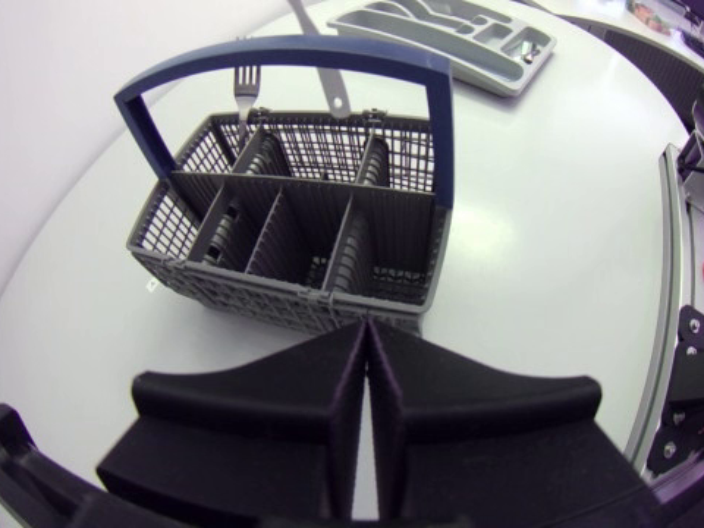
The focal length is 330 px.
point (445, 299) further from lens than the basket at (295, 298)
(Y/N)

Y

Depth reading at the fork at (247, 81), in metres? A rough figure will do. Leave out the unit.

0.24

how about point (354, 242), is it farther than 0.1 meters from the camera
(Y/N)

Y

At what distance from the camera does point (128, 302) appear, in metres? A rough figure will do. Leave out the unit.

0.32

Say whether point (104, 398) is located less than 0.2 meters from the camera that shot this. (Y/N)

N

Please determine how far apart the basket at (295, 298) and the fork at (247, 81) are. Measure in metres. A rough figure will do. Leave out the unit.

0.19

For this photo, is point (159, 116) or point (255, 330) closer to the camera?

point (255, 330)

